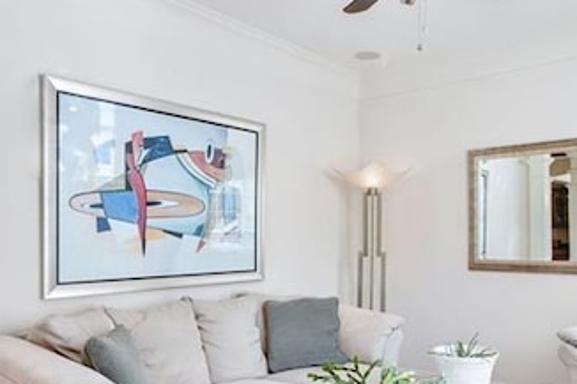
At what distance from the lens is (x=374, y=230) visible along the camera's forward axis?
14.9 ft

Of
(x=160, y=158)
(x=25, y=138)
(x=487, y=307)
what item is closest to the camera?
(x=25, y=138)

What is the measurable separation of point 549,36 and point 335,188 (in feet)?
5.98

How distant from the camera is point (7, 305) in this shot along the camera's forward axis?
2649mm

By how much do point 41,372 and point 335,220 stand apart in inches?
113

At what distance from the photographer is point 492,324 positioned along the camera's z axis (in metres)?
3.90

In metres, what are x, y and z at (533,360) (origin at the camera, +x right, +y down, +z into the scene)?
(1.65, 1.13, 3.68)

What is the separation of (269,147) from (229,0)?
3.19ft

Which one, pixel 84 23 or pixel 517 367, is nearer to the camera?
pixel 84 23

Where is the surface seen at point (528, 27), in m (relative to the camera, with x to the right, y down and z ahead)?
(1.51, -1.02, 3.68)

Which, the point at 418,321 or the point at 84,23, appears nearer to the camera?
the point at 84,23

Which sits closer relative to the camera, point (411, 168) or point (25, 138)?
point (25, 138)

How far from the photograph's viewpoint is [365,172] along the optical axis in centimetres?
426

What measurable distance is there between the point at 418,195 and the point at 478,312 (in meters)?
0.99

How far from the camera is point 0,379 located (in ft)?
7.17

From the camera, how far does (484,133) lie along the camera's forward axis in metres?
4.08

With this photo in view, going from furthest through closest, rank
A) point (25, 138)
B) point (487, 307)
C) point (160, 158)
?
point (487, 307)
point (160, 158)
point (25, 138)

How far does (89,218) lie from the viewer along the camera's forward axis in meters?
2.95

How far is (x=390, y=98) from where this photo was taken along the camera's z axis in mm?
4646

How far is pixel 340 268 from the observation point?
458cm

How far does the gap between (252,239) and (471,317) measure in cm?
167

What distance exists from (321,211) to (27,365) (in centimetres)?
269

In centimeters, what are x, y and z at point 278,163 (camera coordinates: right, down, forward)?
(-6, -18, 408)
